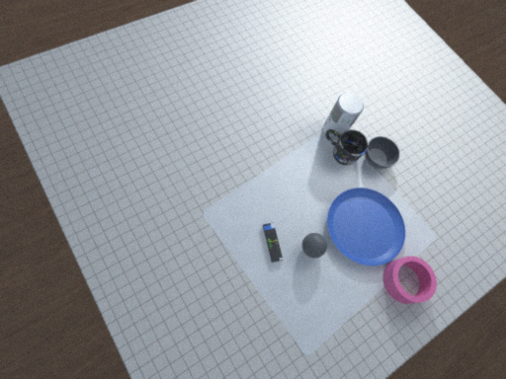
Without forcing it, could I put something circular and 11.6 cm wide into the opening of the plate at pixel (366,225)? Yes.
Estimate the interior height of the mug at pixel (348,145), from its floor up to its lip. ~6.0 cm.
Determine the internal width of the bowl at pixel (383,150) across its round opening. ~8.2 cm.
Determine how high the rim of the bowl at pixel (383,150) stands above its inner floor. ~3.8 cm.
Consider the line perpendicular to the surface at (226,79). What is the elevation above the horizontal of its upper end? ~90 degrees.
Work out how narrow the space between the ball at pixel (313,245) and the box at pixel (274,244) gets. ~4.8 cm.
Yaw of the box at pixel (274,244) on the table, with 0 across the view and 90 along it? ~77 degrees.
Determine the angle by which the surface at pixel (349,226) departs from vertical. ~90 degrees.
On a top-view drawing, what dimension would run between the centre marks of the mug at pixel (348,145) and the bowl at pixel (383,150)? ~8.5 cm.
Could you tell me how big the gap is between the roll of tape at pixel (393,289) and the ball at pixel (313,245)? ~14.9 cm.
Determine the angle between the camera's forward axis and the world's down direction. ~23 degrees.
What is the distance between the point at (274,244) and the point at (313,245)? ~9.1 cm.
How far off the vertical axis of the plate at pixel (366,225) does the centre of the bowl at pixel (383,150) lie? ~19.6 cm.
